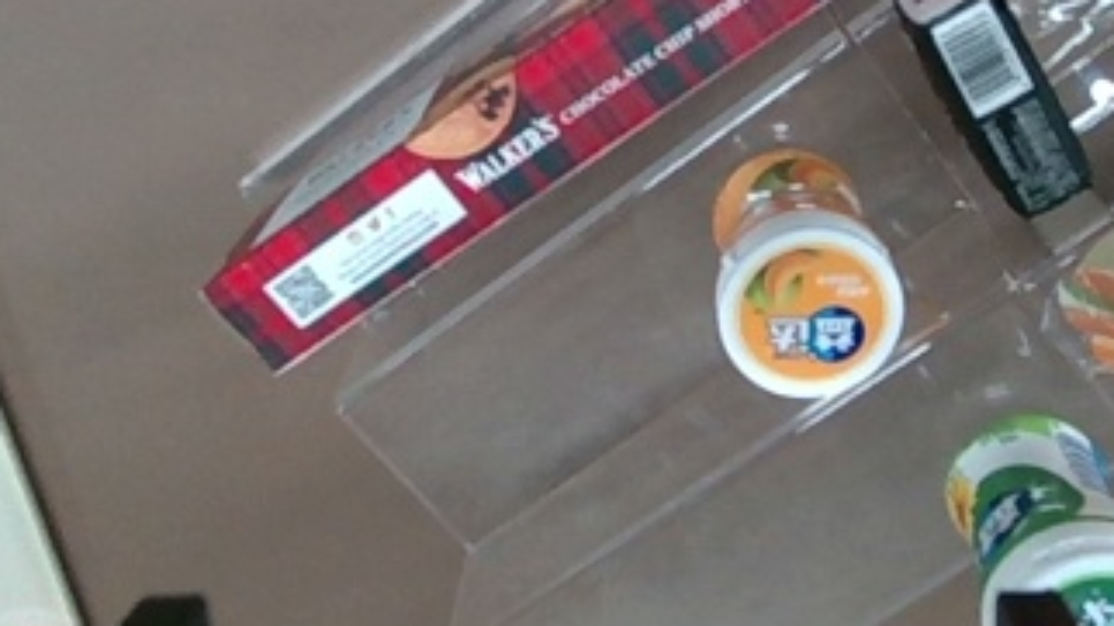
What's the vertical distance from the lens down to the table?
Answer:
53 cm
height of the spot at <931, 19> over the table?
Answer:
15 cm
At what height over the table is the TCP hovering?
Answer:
40 cm
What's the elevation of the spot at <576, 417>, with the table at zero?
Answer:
5 cm
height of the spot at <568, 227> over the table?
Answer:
4 cm
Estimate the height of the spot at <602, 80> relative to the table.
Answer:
11 cm
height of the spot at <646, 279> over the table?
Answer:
4 cm
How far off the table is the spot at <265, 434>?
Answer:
0 cm
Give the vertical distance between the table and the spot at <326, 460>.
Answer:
0 cm
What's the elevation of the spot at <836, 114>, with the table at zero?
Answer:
5 cm
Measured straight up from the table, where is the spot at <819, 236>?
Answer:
17 cm
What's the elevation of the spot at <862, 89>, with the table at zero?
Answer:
4 cm
